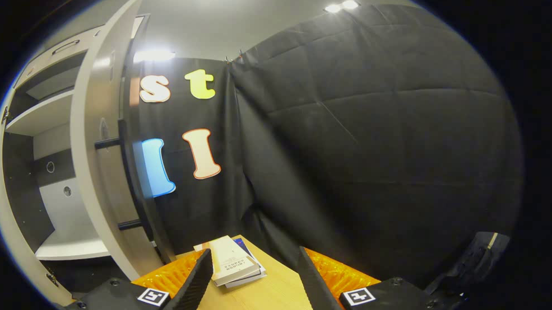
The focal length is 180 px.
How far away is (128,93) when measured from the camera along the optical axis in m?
0.258

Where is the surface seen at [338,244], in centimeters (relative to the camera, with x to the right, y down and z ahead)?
(29.0, 43.1, 65.8)

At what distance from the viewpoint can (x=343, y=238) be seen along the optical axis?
2.127 ft

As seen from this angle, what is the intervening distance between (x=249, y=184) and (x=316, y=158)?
0.492m

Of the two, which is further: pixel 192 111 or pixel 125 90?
pixel 192 111

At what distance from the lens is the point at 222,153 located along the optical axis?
1.038m

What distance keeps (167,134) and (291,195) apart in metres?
0.738

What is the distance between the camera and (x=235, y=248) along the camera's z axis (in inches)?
22.99

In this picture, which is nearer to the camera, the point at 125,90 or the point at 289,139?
the point at 125,90

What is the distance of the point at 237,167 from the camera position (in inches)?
42.17

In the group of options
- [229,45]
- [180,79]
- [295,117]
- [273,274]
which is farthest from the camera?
[229,45]

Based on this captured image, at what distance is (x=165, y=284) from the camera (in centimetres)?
6.2

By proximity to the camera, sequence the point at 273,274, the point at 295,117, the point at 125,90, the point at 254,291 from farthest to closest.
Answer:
the point at 295,117 → the point at 273,274 → the point at 254,291 → the point at 125,90

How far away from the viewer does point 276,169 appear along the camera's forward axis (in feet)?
2.942

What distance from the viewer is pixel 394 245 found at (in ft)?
1.600

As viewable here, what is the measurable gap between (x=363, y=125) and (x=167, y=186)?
870mm

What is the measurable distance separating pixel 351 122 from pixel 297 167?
342 millimetres

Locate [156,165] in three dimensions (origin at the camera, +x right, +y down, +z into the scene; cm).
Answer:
(-54.6, 3.9, 68.3)

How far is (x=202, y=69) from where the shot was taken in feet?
3.468

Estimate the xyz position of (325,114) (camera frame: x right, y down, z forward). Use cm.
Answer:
(20.0, -18.6, 67.7)

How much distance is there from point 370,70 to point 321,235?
801mm

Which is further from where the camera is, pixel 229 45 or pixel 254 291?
pixel 229 45

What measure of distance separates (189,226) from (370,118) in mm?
1000
